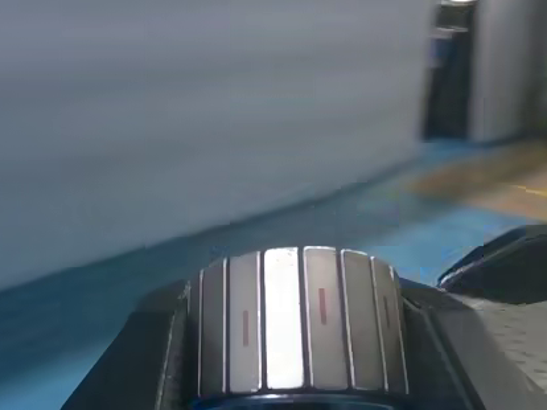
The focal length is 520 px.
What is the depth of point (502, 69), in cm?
87.1
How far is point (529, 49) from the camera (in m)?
0.886
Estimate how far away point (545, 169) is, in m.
0.780
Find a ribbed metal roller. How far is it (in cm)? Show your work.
Pixel: (300, 332)
Opposite edges: (198, 355), (404, 343)
Size in the image = √((404 - 198)² + (355 - 343)²) = 206 px
True size ≈ 3.2 cm
Depth = focal length × true size / size in the image = 520 × 3.2 / 206 = 8.1 cm
